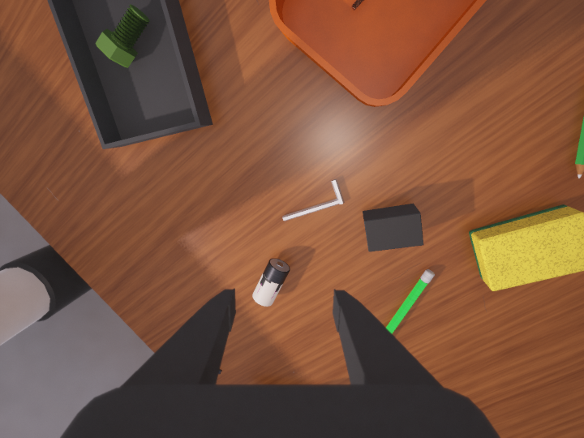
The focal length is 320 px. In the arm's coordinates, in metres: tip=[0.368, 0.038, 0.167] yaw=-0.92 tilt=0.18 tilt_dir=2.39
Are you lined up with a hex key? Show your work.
Hex key: at (320, 206)
Going straight down, the gripper lands at: (317, 201)
Gap right in the picture ≈ 0.004 m
Gap up in the picture ≈ -0.003 m
Picture right, in the arm's axes = (cos(yaw), sin(yaw)) = (cos(-0.92), sin(-0.92)) = (0.606, -0.796)
Picture up, in the arm's axes = (-sin(yaw), cos(yaw)) = (0.796, 0.606)
Move = gap right * picture right + gap up * picture up = 0.004 * (0.606, -0.796) + (-0.003) * (0.796, 0.606) = (0.000, -0.005) m
New position = tip + move = (0.368, 0.038) + (0.000, -0.005) = (0.368, 0.033) m
Distance to move = sqrt(0.000^2 + (-0.005)^2) = 0.005 m
Lined up (within 0.02 m)? 0.005 < 0.02, so yes
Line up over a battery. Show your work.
Battery: at (271, 281)
Going straight down, the gripper lands at: (317, 201)
Gap right in the picture ≈ -0.046 m
Gap up in the picture ≈ -0.087 m
Picture right, in the arm's axes = (cos(yaw), sin(yaw)) = (cos(-0.92), sin(-0.92)) = (0.606, -0.796)
Picture up, in the arm's axes = (-sin(yaw), cos(yaw)) = (0.796, 0.606)
Move = gap right * picture right + gap up * picture up = -0.046 * (0.606, -0.796) + (-0.087) * (0.796, 0.606) = (-0.097, -0.016) m
New position = tip + move = (0.368, 0.038) + (-0.097, -0.016) = (0.271, 0.022) m
Distance to move = sqrt((-0.097)^2 + (-0.016)^2) = 0.098 m
Lined up before moving (within 0.02 m)? 0.098 >= 0.02, so no
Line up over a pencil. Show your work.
Pencil: at (410, 300)
Going straight down, the gripper lands at: (317, 201)
Gap right in the picture ≈ 0.107 m
Gap up in the picture ≈ -0.103 m
Picture right, in the arm's axes = (cos(yaw), sin(yaw)) = (cos(-0.92), sin(-0.92)) = (0.606, -0.796)
Picture up, in the arm's axes = (-sin(yaw), cos(yaw)) = (0.796, 0.606)
Move = gap right * picture right + gap up * picture up = 0.107 * (0.606, -0.796) + (-0.103) * (0.796, 0.606) = (-0.017, -0.148) m
New position = tip + move = (0.368, 0.038) + (-0.017, -0.148) = (0.351, -0.110) m
Distance to move = sqrt((-0.017)^2 + (-0.148)^2) = 0.149 m
Lined up before moving (within 0.02 m)? 0.149 >= 0.02, so no
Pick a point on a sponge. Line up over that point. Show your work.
Sponge: at (530, 247)
Going straight down, the gripper lands at: (317, 201)
Gap right in the picture ≈ 0.198 m
Gap up in the picture ≈ -0.024 m
Picture right, in the arm's axes = (cos(yaw), sin(yaw)) = (cos(-0.92), sin(-0.92)) = (0.606, -0.796)
Picture up, in the arm's axes = (-sin(yaw), cos(yaw)) = (0.796, 0.606)
Move = gap right * picture right + gap up * picture up = 0.198 * (0.606, -0.796) + (-0.024) * (0.796, 0.606) = (0.101, -0.172) m
New position = tip + move = (0.368, 0.038) + (0.101, -0.172) = (0.469, -0.134) m
Distance to move = sqrt(0.101^2 + (-0.172)^2) = 0.199 m
Lined up before moving (within 0.02 m)? 0.199 >= 0.02, so no
